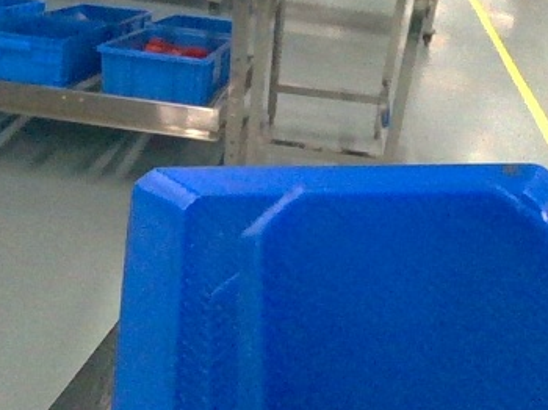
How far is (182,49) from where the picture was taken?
2.319 m

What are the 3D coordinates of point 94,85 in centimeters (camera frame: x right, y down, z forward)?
(-58.5, -39.3, 204.5)

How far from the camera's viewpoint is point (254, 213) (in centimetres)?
6.6

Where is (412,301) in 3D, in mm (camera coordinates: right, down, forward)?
(14, 9, 63)

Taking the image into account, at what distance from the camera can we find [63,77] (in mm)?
2029

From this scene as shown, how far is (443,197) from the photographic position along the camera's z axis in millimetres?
63

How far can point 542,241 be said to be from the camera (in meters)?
0.062

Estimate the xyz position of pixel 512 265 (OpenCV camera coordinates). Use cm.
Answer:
(2.3, 0.6, 6.3)

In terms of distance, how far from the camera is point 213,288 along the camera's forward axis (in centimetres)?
6.4

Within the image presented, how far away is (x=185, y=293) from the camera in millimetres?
63

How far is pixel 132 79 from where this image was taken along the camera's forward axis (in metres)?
1.966

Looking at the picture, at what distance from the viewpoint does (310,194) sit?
0.199 feet

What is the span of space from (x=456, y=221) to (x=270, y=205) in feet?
0.061
